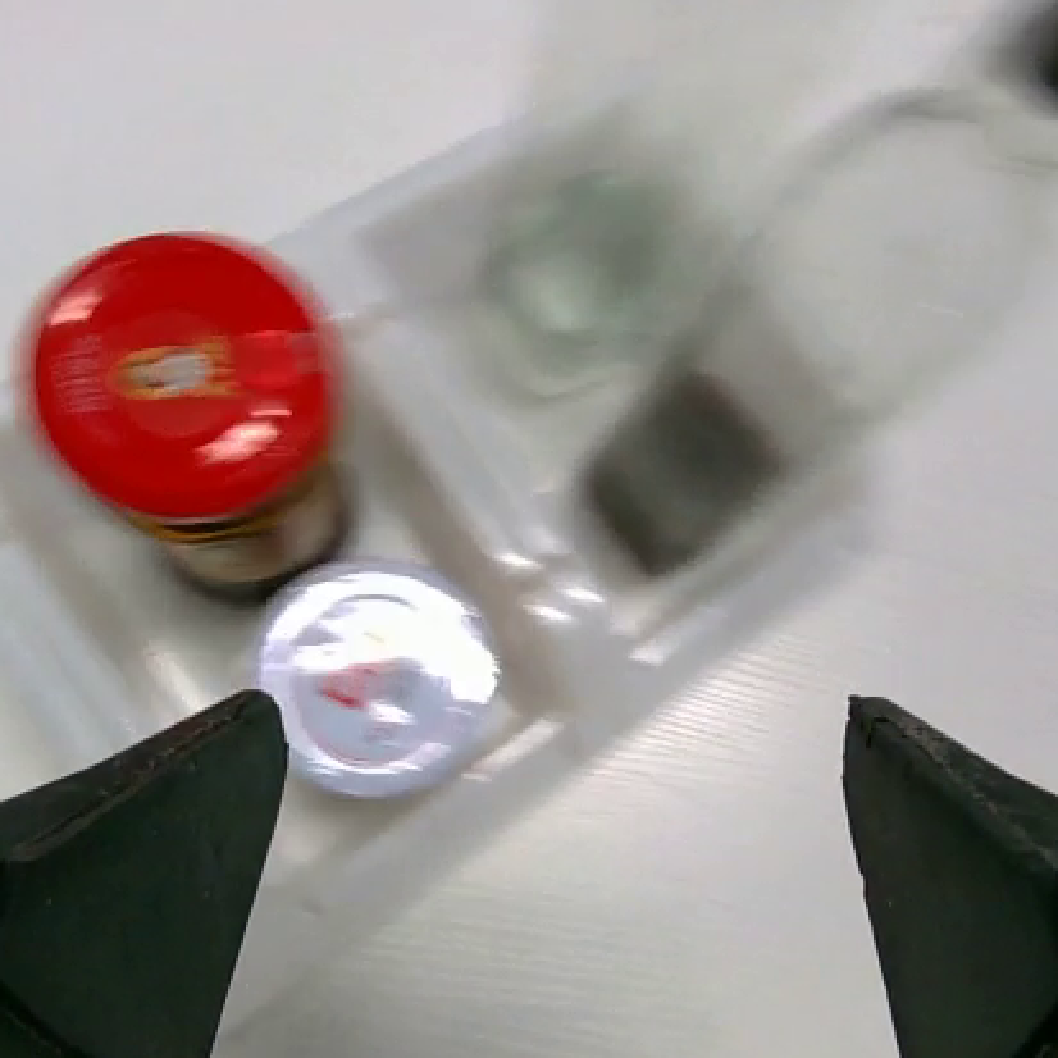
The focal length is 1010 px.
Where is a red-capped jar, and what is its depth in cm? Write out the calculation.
Location: (185, 365)
Endpoints: (111, 504), (311, 304)
Size in pixels = √((311 - 111)² + (504 - 304)²) = 283 px
True size ≈ 6.2 cm
Depth = focal length · true size / size in pixels = 1010 · 6.2 / 283 = 22.1 cm
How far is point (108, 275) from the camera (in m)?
0.217
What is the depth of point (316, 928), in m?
0.314
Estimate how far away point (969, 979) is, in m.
0.098
